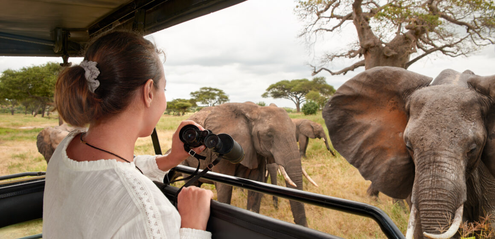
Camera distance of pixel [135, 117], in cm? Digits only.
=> 92.6
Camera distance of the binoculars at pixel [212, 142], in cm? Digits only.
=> 103.5
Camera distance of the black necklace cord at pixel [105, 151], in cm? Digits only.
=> 87.1
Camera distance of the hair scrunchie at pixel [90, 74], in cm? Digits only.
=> 88.6
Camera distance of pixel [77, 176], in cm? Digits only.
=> 83.6
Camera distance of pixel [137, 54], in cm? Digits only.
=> 91.7
